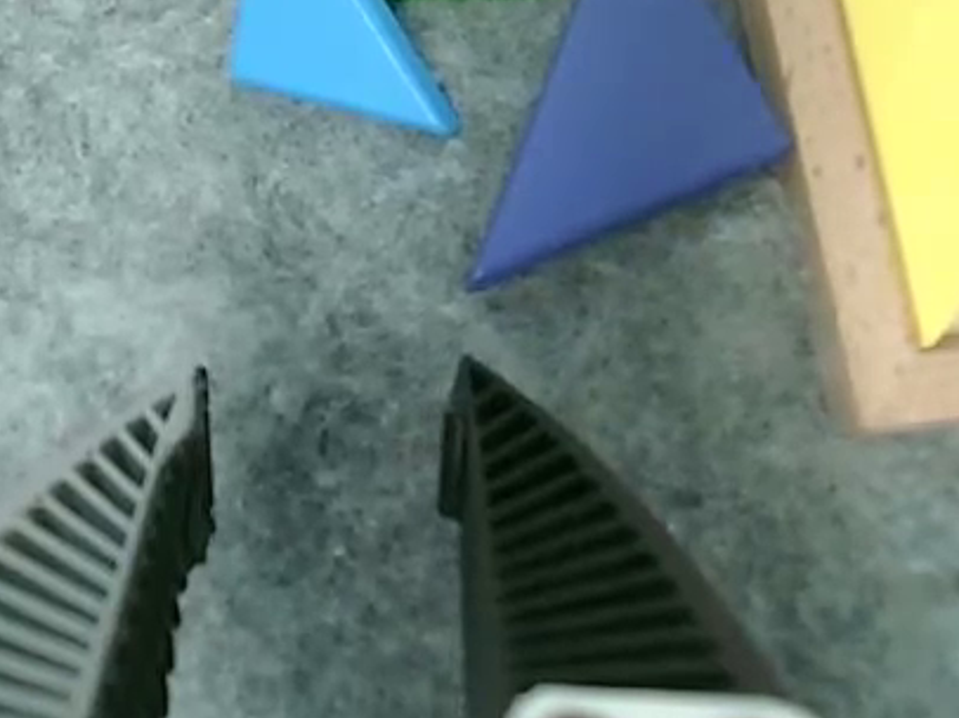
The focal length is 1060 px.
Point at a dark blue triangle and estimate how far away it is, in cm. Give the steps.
Pixel: (627, 86)
Edges: (547, 81), (772, 167)
Size in the image = √((772 - 547)² + (167 - 81)²) = 241 px
Real size ≈ 3.3 cm
Distance from the camera = focal length · real size / size in the image = 1060 · 3.3 / 241 = 14.5 cm
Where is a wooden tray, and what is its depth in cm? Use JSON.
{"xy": [839, 213], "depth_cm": 14.5}
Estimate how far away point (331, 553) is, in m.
0.144
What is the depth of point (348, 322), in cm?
15.2
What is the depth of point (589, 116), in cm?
14.9
